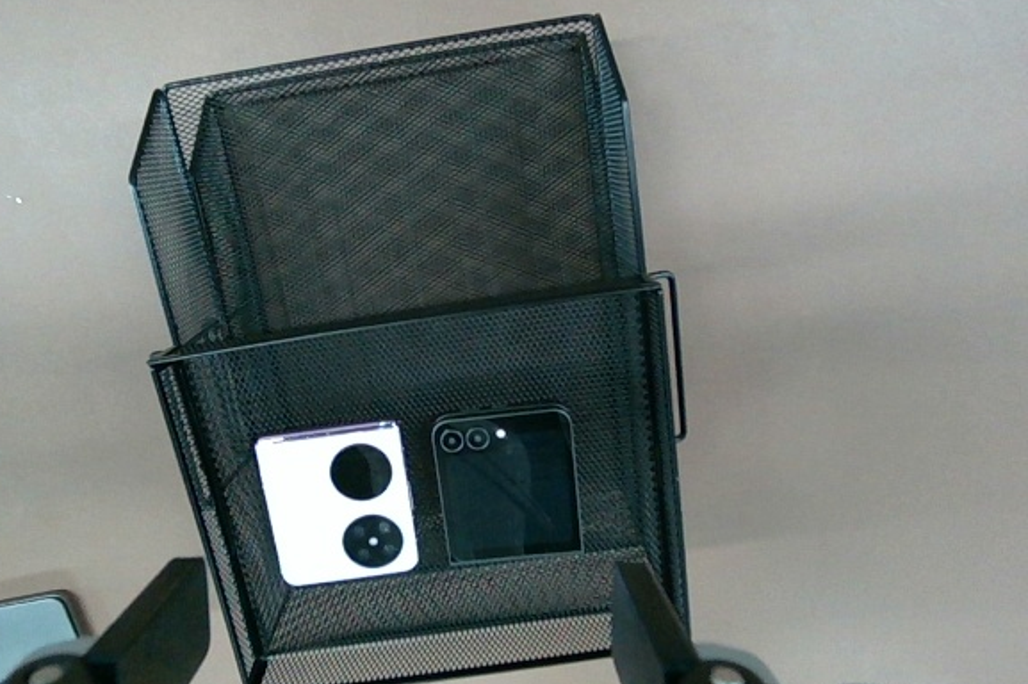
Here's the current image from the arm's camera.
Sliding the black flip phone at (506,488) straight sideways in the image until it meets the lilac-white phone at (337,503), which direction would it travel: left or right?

left

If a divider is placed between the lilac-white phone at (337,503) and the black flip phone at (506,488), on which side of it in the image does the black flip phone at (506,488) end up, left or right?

right

